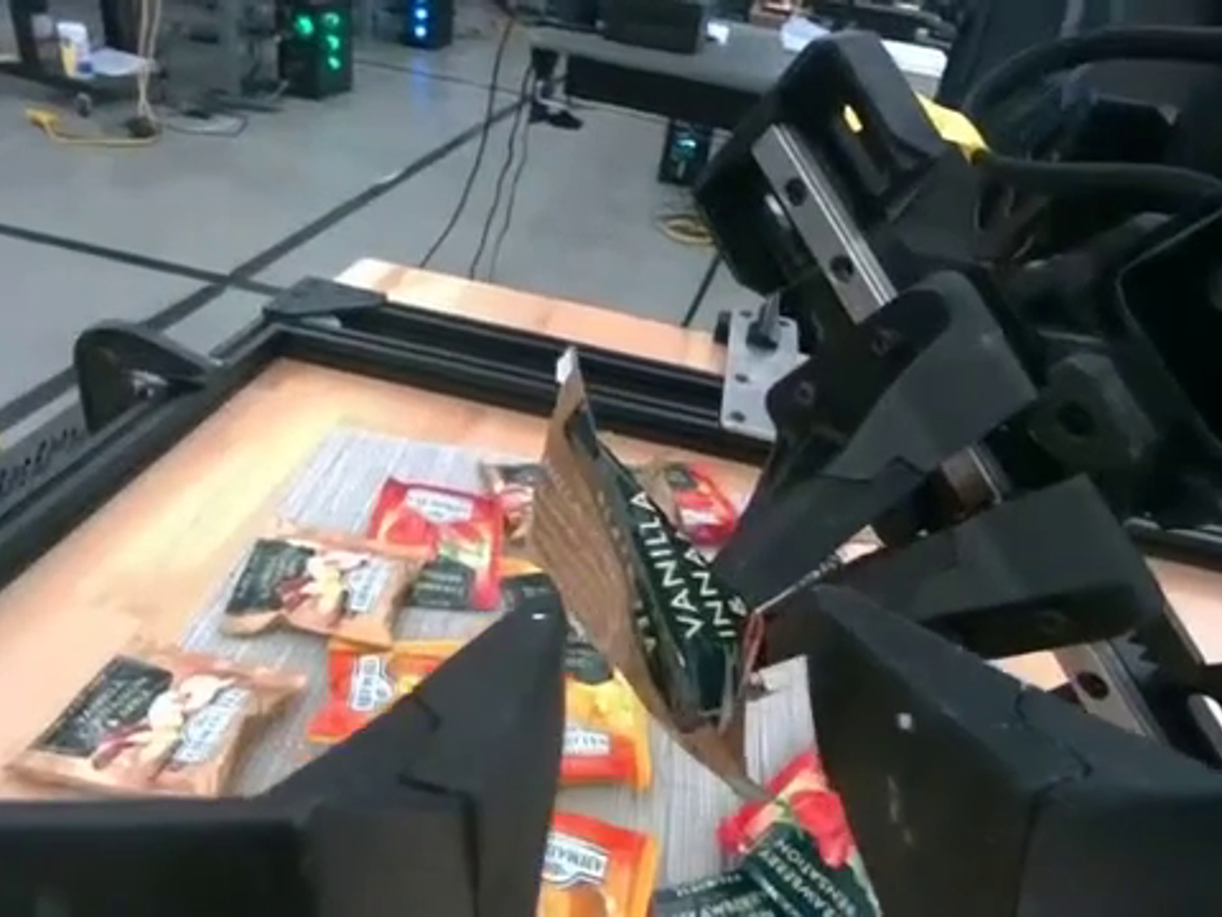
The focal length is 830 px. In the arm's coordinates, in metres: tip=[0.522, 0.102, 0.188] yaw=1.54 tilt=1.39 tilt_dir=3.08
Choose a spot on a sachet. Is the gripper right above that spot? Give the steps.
Sachet: pixel (635, 574)
Spot straight below the gripper: below the picture
Offset right in the picture ≈ -0.003 m
Offset up in the picture ≈ 0.027 m
Picture right, in the arm's axes = (cos(yaw), sin(yaw)) = (cos(1.54), sin(1.54)) = (0.031, 1.000)
Picture up, in the arm's axes = (-sin(yaw), cos(yaw)) = (-1.000, 0.031)
Move = offset right · picture right + offset up · picture up = -0.003 · (0.031, 1.000) + 0.027 · (-1.000, 0.031) = (-0.027, -0.002) m
Goal = tip + move = (0.522, 0.102) + (-0.027, -0.002) = (0.495, 0.100) m
Length of the move = √((-0.027)² + (-0.002)²) = 0.027 m
Lined up (within 0.02 m)? 0.027 ≥ 0.02, so no
